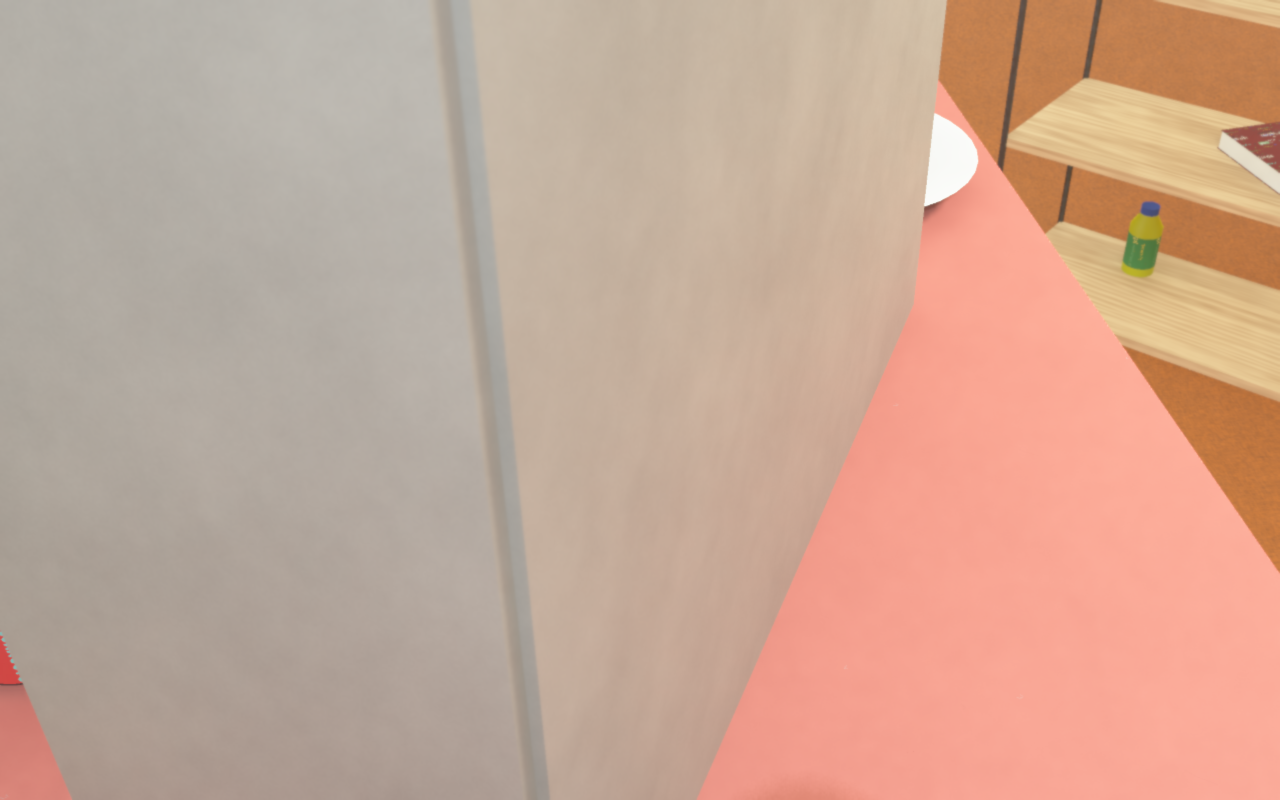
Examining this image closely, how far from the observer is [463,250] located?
0.24m

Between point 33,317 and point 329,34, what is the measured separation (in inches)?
4.45

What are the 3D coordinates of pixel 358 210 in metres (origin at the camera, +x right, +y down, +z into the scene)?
(-0.049, -0.033, 0.242)

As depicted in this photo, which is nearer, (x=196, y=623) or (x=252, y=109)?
(x=252, y=109)

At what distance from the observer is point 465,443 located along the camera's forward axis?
0.27 m

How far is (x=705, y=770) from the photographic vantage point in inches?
19.34

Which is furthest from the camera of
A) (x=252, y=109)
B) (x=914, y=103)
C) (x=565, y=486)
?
(x=914, y=103)

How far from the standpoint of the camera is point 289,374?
0.895ft

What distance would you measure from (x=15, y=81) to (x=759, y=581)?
32.8 cm

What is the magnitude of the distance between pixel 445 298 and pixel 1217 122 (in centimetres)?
222.1

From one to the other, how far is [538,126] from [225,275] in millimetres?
67

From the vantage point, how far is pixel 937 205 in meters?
0.83

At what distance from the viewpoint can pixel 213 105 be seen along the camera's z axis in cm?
24.1

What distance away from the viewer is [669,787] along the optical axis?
1.463ft

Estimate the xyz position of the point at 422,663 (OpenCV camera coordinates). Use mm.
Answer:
(-49, 59, 311)

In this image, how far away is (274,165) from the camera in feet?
0.80

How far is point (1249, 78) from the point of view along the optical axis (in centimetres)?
304.3

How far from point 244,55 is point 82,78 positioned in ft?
0.12

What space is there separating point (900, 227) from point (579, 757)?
14.72 inches

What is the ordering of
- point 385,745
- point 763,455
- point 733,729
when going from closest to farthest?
point 385,745 → point 763,455 → point 733,729

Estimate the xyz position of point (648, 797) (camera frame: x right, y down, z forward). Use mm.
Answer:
(3, 122, 423)

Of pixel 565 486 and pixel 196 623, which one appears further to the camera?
pixel 196 623

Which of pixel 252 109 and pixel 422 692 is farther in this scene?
pixel 422 692
